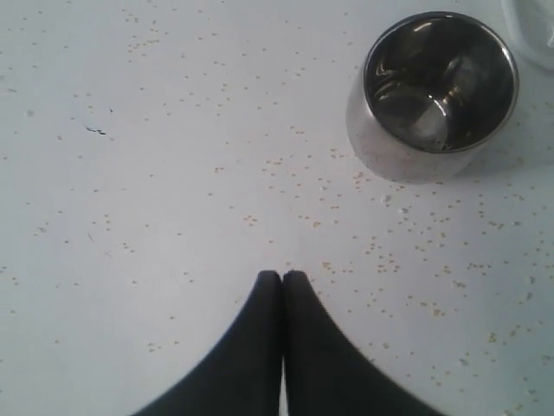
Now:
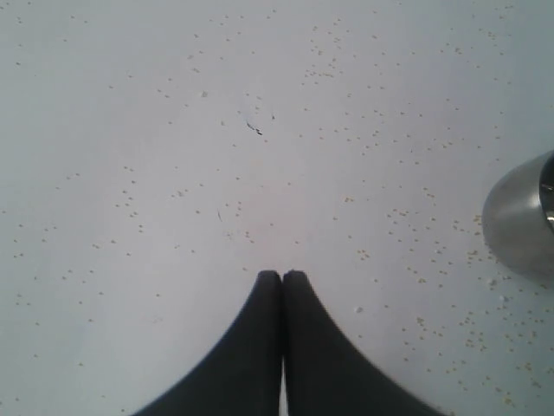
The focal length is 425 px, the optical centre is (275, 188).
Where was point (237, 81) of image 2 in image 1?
[59, 84]
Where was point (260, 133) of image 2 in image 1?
[103, 132]
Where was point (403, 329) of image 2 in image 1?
[313, 280]
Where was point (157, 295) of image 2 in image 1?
[56, 342]
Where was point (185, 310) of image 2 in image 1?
[90, 347]
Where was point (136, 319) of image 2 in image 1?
[44, 374]
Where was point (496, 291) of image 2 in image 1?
[393, 206]
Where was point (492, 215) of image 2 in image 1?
[353, 134]
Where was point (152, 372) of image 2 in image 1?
out of view
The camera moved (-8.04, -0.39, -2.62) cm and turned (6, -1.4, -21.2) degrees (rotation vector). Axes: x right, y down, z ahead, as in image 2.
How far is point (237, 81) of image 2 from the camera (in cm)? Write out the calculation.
Match in image 1: (59, 84)
Lens distortion: small
With the camera's turn undone = (59, 84) rotated by (-6, 1.4, 21.2) degrees = (120, 64)
Disparity in x = 120 - 237 = -117 px
Pixels from centre = 120 - 275 = -155 px
Depth = (focal length × move right - pixels from centre × move ahead) / disparity = (425 × (-8.04) - (-155) × (-2.62)) / (-117) = (-3417 - 406.1) / (-117) = -3823.1 / (-117) = 32.7 cm
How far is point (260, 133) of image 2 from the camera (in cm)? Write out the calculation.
Match in image 1: (103, 132)
Lens distortion: small
With the camera's turn undone = (103, 132) rotated by (-6, 1.4, 21.2) degrees = (140, 121)
Disparity in x = 140 - 260 = -120 px
Pixels from centre = 140 - 275 = -135 px
Depth = (focal length × move right - pixels from centre × move ahead) / disparity = (425 × (-8.04) - (-135) × (-2.62)) / (-120) = (-3417 - 353.7) / (-120) = -3770.7 / (-120) = 31.4 cm
